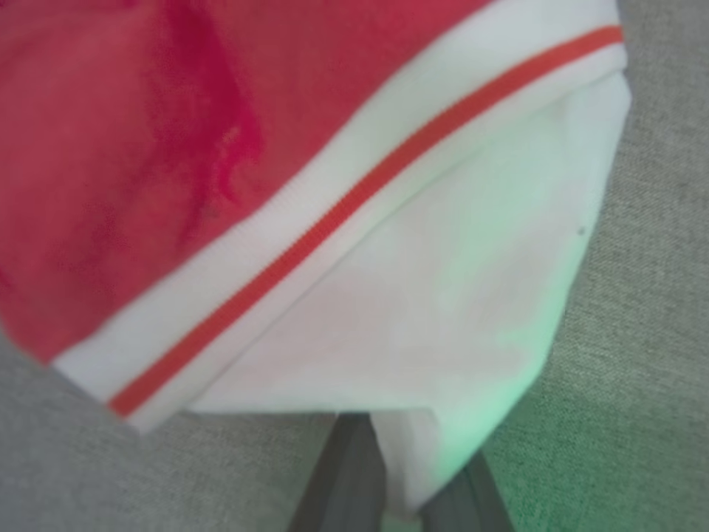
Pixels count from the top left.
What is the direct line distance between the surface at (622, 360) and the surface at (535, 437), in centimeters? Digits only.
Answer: 3.2
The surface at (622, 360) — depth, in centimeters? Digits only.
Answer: 9.1
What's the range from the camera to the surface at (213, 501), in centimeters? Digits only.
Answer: 10.0
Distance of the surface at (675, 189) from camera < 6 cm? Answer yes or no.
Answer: no
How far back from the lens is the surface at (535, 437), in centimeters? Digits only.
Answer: 9.1
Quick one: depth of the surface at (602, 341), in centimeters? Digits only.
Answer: 9.3
